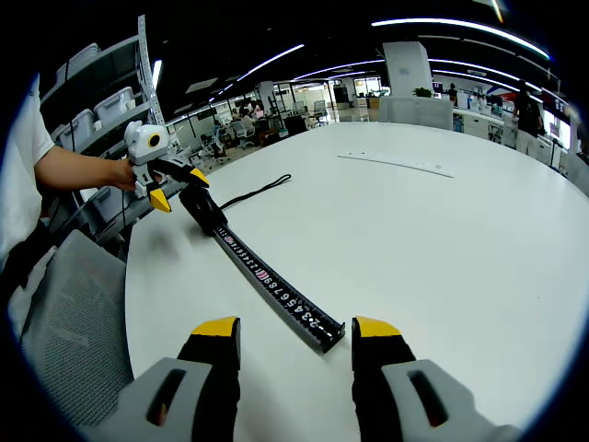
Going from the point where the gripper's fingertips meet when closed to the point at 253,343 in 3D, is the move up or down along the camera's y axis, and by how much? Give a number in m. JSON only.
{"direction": "down", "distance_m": 0.043}

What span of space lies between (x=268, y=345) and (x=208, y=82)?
611.7cm

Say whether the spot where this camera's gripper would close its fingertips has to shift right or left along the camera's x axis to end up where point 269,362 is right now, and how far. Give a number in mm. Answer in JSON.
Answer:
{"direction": "left", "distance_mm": 28}

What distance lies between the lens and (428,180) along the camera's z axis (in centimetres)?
30.2

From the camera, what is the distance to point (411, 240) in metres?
0.20

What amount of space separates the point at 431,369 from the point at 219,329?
99 mm

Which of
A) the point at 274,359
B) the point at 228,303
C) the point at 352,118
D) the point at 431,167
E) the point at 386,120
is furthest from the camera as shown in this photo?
the point at 352,118

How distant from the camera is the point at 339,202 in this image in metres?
0.30

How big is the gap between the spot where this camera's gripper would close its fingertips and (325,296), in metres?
0.06

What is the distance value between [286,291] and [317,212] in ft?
0.50

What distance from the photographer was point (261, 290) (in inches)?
7.78

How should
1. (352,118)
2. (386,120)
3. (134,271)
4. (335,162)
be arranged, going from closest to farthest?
(134,271)
(335,162)
(386,120)
(352,118)

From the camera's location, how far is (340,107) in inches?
203.26

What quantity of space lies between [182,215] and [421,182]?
1.753 ft

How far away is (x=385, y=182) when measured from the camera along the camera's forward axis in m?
0.33

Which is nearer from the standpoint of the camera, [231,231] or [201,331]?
[201,331]

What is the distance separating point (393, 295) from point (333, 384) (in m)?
0.10

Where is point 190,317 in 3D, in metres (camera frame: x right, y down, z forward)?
(-0.125, 0.104, 0.182)

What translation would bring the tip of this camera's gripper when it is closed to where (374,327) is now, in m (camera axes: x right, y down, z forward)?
(0.036, -0.009, -0.039)

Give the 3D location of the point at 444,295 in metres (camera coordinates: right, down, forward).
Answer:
(0.137, 0.064, 0.137)

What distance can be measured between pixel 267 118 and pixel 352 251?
5002 millimetres

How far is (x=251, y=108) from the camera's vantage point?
4704 mm

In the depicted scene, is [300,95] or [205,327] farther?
[300,95]

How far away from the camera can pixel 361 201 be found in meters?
0.29

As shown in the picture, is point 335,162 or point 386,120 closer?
point 335,162

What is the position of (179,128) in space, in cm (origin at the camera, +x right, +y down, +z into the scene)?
(-375.3, -311.3, 471.3)

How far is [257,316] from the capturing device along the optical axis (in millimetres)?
173
